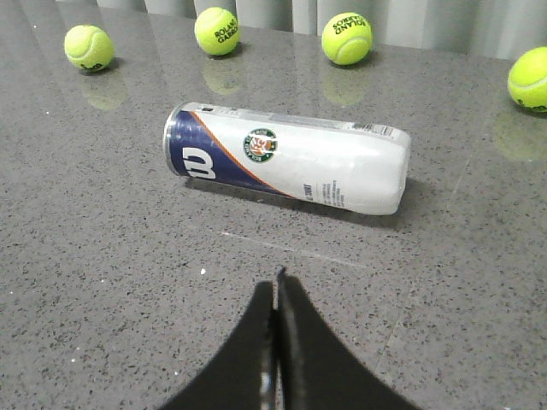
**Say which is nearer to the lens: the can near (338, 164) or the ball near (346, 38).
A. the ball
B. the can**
B. the can

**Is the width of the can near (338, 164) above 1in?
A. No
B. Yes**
B. Yes

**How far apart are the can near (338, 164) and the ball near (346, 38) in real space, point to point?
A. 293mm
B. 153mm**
A. 293mm

